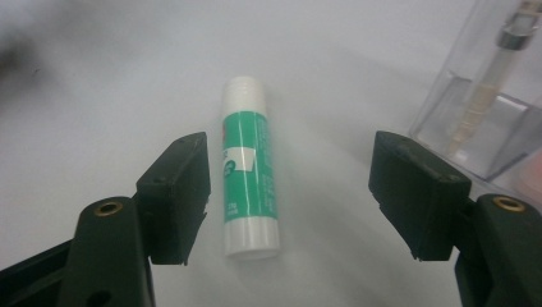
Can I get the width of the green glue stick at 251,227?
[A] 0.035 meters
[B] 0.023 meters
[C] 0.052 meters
B
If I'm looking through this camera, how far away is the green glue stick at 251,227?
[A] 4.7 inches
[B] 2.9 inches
A
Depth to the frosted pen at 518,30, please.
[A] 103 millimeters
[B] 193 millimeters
A
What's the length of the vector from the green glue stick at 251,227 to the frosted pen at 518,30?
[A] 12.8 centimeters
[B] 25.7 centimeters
A
